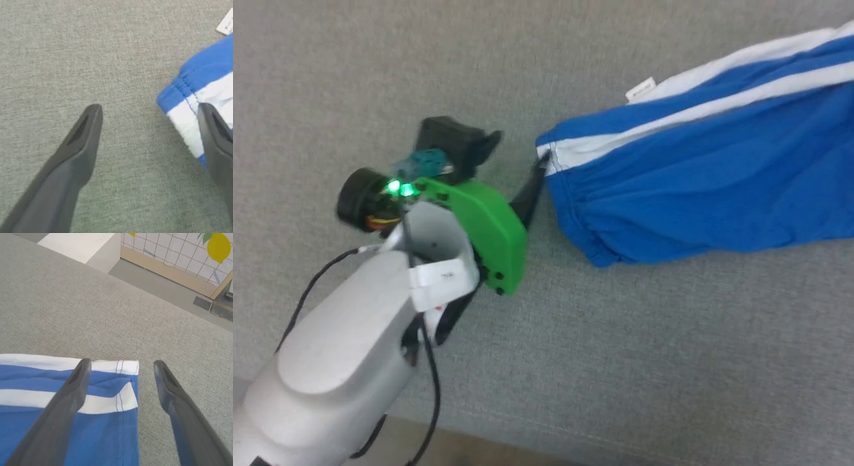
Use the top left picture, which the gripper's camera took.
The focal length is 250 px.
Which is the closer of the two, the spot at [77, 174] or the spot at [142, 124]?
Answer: The spot at [77, 174].
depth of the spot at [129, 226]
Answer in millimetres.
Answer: 131 mm.
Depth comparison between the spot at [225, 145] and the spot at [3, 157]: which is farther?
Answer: The spot at [3, 157].
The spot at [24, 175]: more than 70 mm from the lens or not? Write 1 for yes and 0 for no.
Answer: 1
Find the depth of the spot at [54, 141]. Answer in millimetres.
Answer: 146 mm.
